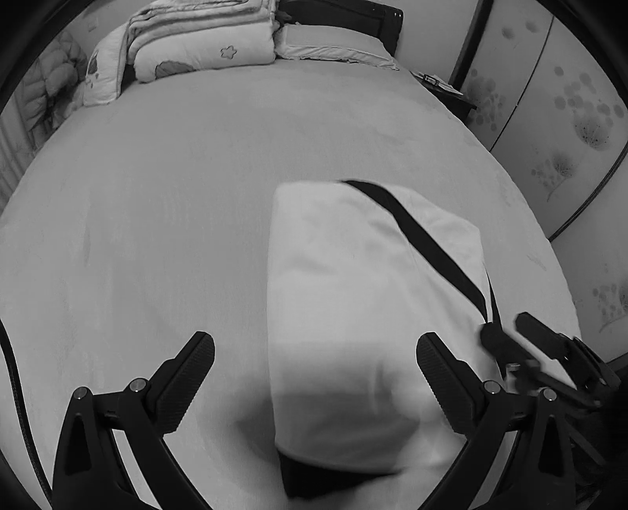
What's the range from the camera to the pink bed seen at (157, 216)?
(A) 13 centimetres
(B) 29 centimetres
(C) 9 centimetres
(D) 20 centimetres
(B) 29 centimetres

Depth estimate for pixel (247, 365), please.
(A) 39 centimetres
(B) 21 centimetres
(B) 21 centimetres

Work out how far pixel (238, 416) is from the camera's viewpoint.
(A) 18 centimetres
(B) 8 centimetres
(A) 18 centimetres

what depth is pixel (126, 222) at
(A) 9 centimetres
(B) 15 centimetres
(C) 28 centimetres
(C) 28 centimetres

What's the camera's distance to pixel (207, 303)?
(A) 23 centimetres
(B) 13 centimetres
(A) 23 centimetres

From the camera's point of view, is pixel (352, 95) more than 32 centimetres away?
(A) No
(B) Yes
(B) Yes

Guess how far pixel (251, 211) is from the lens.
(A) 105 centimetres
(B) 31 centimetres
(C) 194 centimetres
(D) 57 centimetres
(B) 31 centimetres

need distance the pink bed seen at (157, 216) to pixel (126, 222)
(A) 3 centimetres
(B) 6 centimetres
(B) 6 centimetres

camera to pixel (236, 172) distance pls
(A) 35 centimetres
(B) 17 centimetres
(A) 35 centimetres

